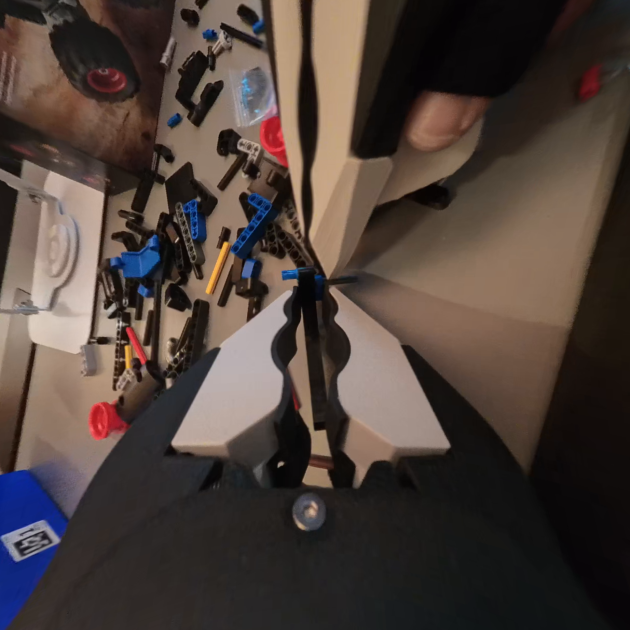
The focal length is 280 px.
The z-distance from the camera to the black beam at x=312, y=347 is 14 centimeters.
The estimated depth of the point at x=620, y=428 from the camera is 9 centimeters.
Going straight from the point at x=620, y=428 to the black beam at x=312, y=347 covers 11 centimeters.
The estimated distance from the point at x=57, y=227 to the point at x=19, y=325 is 18 centimeters.
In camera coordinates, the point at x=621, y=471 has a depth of 8 centimeters.
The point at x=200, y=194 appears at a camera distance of 21 centimeters.
